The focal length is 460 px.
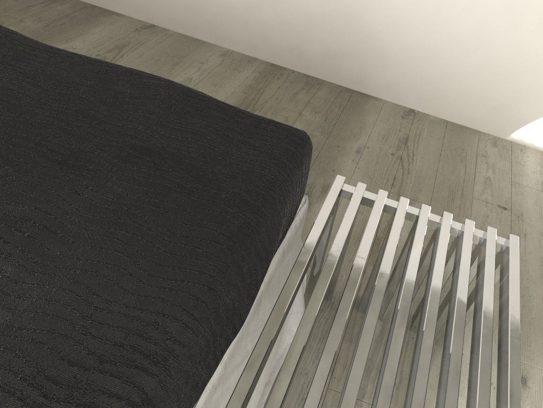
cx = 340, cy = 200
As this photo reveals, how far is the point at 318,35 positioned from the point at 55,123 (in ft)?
6.61

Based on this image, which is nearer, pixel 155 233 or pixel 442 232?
pixel 155 233

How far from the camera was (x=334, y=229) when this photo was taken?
6.74 feet

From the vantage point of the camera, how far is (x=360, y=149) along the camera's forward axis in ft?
8.25

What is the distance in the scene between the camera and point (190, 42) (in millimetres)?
2991

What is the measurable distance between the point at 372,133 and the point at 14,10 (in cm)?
234

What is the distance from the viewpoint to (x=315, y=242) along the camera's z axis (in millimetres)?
1230

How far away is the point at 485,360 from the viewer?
107 cm

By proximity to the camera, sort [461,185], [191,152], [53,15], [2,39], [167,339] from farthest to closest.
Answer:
1. [53,15]
2. [461,185]
3. [2,39]
4. [191,152]
5. [167,339]

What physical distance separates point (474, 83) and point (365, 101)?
661 millimetres

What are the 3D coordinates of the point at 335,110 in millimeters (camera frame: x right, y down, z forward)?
(-29, -531, 2744)

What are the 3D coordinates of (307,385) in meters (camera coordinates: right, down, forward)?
(-0.11, 0.61, 1.52)

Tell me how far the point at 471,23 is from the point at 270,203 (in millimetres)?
1990

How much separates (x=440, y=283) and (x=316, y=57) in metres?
2.06

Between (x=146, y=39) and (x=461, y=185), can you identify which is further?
(x=146, y=39)

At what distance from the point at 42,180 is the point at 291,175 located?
50 cm

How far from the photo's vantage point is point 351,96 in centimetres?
289

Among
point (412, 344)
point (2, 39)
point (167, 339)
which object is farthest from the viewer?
point (412, 344)

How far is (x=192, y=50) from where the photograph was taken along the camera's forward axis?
292 centimetres

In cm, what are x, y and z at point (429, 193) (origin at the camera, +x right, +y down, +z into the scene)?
(45, -4, 236)

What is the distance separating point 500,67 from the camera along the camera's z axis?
2.62m

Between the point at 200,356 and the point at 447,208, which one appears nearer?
the point at 200,356

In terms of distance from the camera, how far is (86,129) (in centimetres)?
104
